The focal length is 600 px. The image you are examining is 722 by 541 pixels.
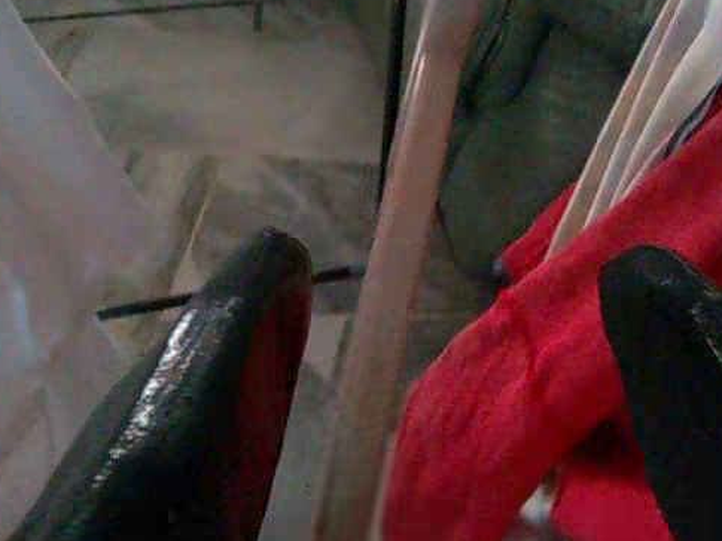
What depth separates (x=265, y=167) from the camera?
92.4 cm

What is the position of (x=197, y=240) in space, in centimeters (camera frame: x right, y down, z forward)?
(-22.7, -4.3, 85.4)

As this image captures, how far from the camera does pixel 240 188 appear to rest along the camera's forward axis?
0.90 meters

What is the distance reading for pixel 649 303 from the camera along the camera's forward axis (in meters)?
0.08

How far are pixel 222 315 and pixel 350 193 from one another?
873mm

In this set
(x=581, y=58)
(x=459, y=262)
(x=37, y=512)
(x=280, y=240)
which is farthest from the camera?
(x=459, y=262)

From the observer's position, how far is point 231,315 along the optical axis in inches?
2.81

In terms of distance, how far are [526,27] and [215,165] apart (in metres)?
0.52

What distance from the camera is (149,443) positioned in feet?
0.20

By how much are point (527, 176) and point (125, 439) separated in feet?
2.08

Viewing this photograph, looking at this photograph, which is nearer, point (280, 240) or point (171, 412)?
point (171, 412)

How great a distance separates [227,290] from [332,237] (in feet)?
2.70

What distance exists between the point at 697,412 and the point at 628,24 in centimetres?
48.5

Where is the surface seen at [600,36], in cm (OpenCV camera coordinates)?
(21.1, -20.6, 50.2)

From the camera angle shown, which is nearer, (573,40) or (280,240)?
(280,240)

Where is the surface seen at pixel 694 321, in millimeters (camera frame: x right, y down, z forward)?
(41, 6, 71)

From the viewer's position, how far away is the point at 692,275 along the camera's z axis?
0.08 metres

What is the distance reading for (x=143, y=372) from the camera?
0.07 meters

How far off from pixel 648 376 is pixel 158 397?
6.2 cm

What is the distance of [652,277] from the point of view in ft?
0.27

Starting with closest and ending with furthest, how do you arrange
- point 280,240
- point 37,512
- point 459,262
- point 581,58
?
1. point 37,512
2. point 280,240
3. point 581,58
4. point 459,262

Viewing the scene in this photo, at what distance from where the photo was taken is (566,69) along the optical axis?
55.7 centimetres
